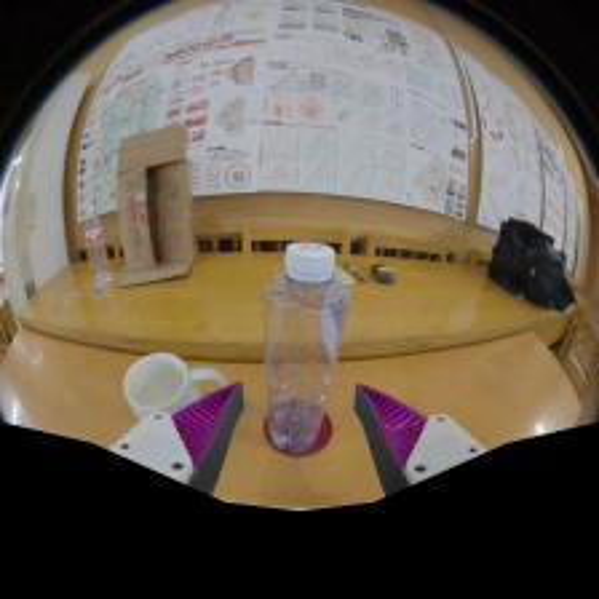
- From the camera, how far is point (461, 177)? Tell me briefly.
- Looks like 67.2 cm.
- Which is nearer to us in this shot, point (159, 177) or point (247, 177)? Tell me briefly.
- Point (159, 177) is closest.
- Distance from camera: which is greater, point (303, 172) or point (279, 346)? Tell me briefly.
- point (303, 172)
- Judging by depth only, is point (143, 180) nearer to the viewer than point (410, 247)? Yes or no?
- yes
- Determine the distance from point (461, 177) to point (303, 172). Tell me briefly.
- That's roughly 64.7 cm.
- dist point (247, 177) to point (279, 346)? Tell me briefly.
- About 66.0 cm, straight-line.
